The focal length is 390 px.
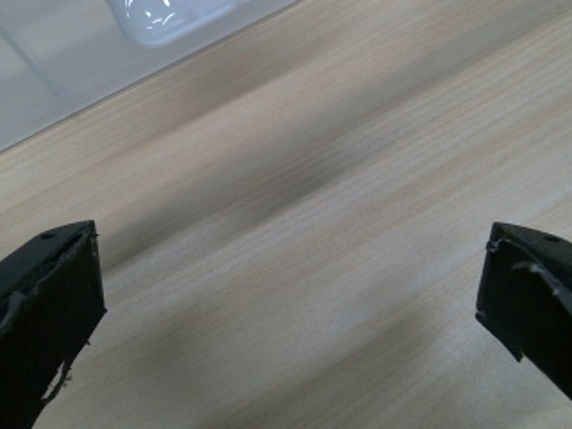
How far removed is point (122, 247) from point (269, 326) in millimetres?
53

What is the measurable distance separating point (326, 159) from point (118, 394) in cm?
9.7

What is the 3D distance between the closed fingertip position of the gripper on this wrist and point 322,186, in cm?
2.6

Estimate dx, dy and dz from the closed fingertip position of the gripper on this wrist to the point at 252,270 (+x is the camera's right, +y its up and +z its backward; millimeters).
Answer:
(-10, -10, -6)

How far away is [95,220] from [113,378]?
0.049 meters

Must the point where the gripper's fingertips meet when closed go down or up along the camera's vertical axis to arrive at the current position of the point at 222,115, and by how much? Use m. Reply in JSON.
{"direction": "up", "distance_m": 0.043}

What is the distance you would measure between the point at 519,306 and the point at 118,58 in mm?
149

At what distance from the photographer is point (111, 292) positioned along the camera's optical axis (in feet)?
0.380

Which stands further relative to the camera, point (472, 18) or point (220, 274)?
point (472, 18)

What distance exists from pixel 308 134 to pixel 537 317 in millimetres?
85

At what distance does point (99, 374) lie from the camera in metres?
0.108

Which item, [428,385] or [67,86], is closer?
[428,385]

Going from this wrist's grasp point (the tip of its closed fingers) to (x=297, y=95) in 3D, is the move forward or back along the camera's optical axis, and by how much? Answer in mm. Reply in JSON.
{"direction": "forward", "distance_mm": 27}

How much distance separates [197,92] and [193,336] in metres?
0.086

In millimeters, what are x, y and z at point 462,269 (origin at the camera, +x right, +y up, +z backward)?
(53, -17, -123)

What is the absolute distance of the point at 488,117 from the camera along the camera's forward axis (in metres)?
0.140

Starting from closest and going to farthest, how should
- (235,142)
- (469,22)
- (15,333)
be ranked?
(15,333) < (235,142) < (469,22)

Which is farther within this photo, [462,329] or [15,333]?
[462,329]

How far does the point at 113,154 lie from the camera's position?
13.1cm

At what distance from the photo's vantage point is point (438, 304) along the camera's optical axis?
11.9 centimetres

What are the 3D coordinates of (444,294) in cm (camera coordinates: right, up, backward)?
(4.7, -2.4, -12.0)

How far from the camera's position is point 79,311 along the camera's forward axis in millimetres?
78

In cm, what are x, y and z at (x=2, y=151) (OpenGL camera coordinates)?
(-10.1, 2.3, -12.9)

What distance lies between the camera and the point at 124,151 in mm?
131

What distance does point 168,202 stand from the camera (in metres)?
0.126

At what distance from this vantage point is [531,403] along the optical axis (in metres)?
0.112

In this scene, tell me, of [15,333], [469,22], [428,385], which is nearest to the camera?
[15,333]
